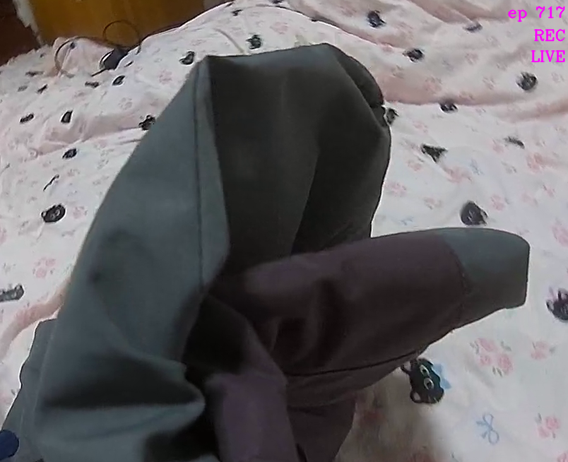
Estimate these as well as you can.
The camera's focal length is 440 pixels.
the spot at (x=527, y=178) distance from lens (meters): 0.417
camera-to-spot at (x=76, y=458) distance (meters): 0.062
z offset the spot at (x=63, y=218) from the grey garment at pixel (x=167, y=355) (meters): 0.414
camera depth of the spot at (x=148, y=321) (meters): 0.075
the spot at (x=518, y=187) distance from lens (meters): 0.405
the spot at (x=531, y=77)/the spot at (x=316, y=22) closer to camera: spot at (x=531, y=77)
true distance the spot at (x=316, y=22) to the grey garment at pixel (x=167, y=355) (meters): 0.751
